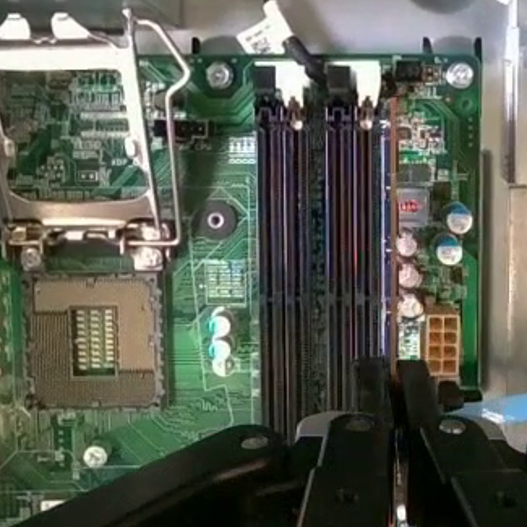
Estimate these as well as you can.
<question>Stitching this image onto the right end of a panorama, would the motherboard at (x=17, y=364) sit nearer the stitch line than the far edge?</question>
<answer>Yes</answer>
<question>Taking x to grow rightward, would the offset dx = x_centre - x_object for the square metal CPU socket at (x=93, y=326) be positive or negative?</question>
<answer>Positive</answer>
<question>If we cropped this photo down to only its right half, would the part of the motherboard at (x=17, y=364) still be in it?</question>
<answer>No</answer>
